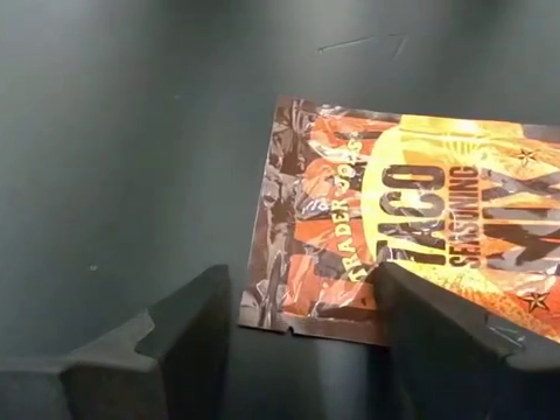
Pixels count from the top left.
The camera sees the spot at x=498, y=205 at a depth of 11 cm.
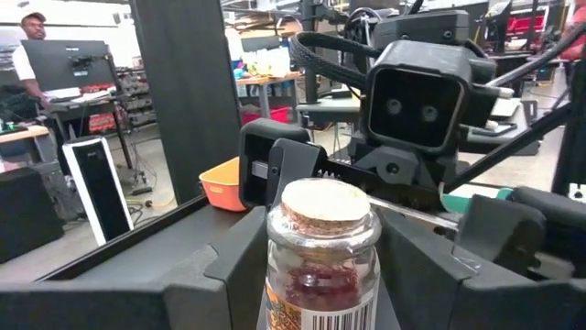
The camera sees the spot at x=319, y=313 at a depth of 9 cm.
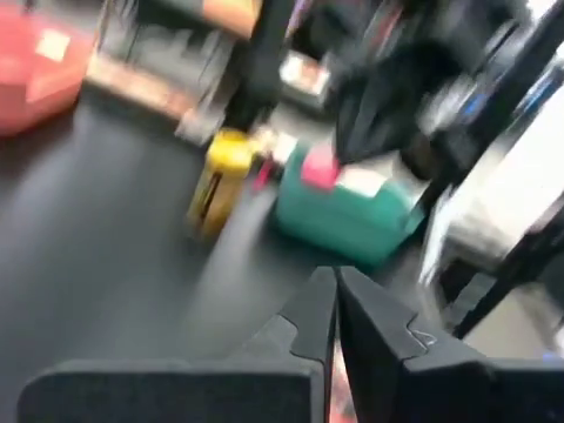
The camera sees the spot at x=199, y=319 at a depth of 36 cm.
